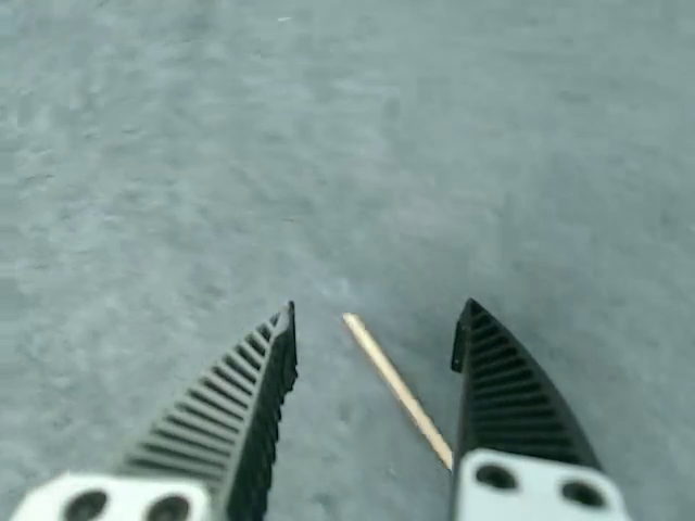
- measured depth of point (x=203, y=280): 239 mm
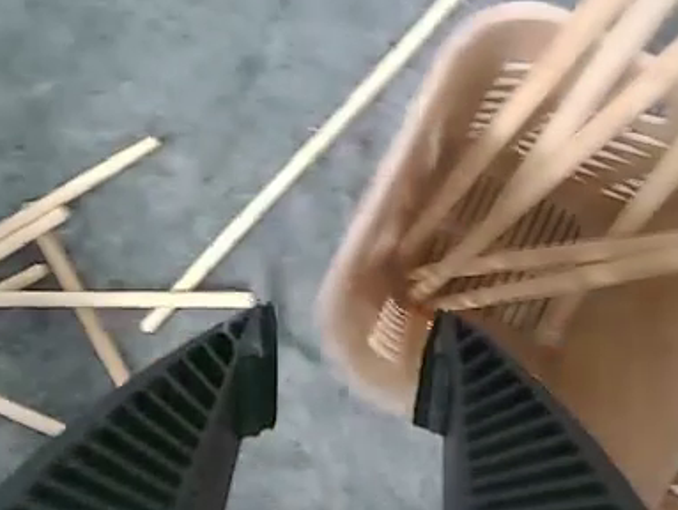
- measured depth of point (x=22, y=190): 331 mm
